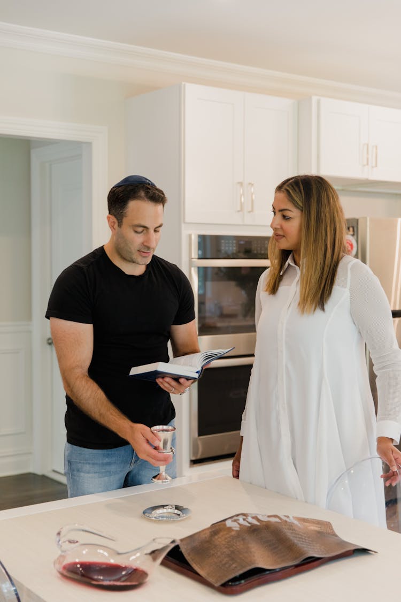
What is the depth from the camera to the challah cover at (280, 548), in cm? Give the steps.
Edges: (163, 564), (373, 551)
Actual size parallel to the image plane ≈ 37.2 cm
Size in the image = √((373 − 163)² + (564 − 551)²) = 210 px
Focal length ≈ 730 px
Distance = focal length × actual size ÷ size in the image = 730 × 37.2 ÷ 210 = 129.3 cm
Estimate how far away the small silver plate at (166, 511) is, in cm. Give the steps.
Edges: (142, 512), (190, 512)
Actual size parallel to the image plane ≈ 10.3 cm
Size in the image = 190 − 142 = 48 px
Distance = focal length × actual size ÷ size in the image = 730 × 10.3 ÷ 48 = 156.6 cm
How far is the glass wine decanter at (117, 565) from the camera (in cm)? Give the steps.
Edges: (56, 533), (171, 548)
Actual size parallel to the image plane ≈ 19.7 cm
Size in the image = √((171 − 56)² + (548 − 533)²) = 116 px
Distance = focal length × actual size ÷ size in the image = 730 × 19.7 ÷ 116 = 124.0 cm
